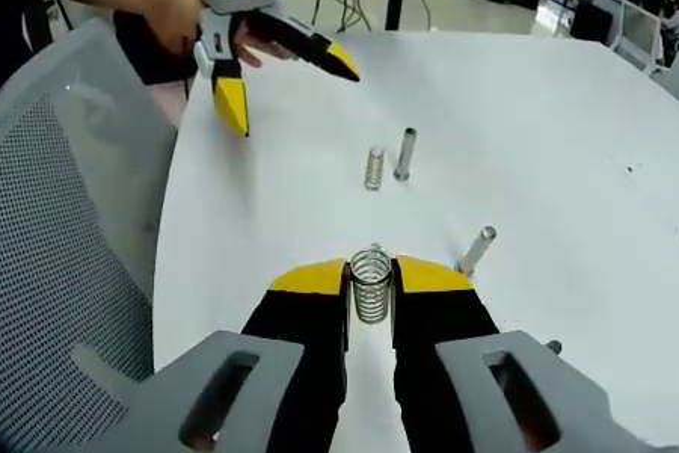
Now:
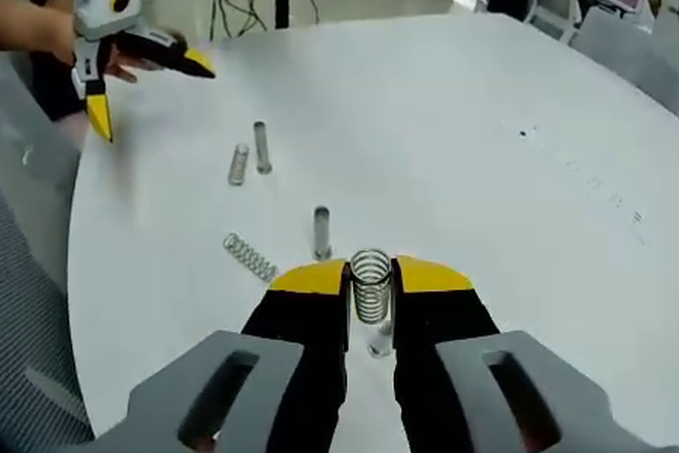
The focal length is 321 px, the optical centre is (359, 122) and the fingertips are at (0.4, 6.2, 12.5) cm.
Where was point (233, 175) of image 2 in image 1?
[369, 179]
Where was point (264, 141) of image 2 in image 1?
[410, 148]
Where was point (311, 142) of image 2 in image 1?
[442, 153]
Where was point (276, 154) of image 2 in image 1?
[411, 162]
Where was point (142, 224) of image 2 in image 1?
[262, 222]
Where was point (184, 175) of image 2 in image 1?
[312, 174]
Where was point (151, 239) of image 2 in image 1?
[274, 242]
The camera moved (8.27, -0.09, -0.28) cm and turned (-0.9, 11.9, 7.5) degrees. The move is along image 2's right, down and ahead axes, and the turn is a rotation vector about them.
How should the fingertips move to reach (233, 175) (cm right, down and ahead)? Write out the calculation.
Same point in image 1: (369, 179)
Lens distortion: too large to triangulate
Estimated depth ≈ 31.0 cm
Right of the camera ≈ -13.0 cm
Down from the camera ≈ 5.6 cm
Offset = (right, down, depth) - fingertips = (-13.0, 5.6, 31.0) - (0.4, 6.2, 12.5) = (-13.4, -0.6, 18.5) cm
Between the fingers? no
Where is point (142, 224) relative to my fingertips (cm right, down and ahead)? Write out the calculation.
Same point in image 1: (262, 222)
Lens distortion: too large to triangulate
Estimated depth ≈ 24.8 cm
Right of the camera ≈ -21.1 cm
Down from the camera ≈ 9.9 cm
Offset = (right, down, depth) - fingertips = (-21.1, 9.9, 24.8) - (0.4, 6.2, 12.5) = (-21.5, 3.7, 12.3) cm
Between the fingers? no
